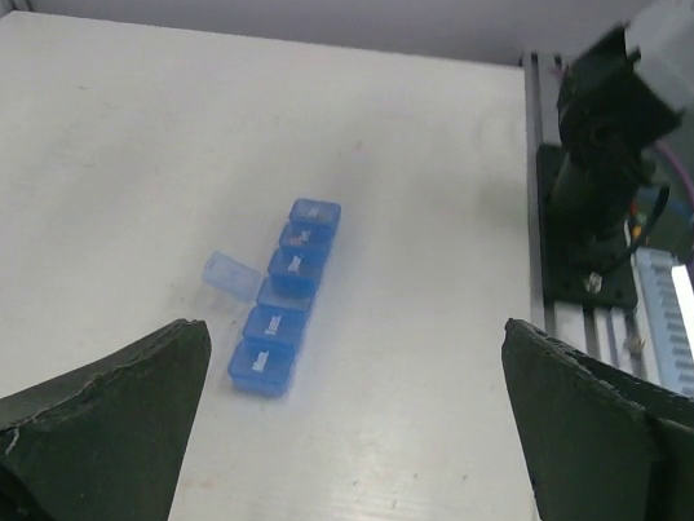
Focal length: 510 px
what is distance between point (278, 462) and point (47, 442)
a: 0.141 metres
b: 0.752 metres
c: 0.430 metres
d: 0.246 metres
d
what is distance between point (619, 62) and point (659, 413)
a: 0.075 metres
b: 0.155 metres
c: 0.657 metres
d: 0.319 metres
d
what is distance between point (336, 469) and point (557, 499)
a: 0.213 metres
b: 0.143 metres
a
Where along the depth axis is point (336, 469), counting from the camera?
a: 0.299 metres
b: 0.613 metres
a
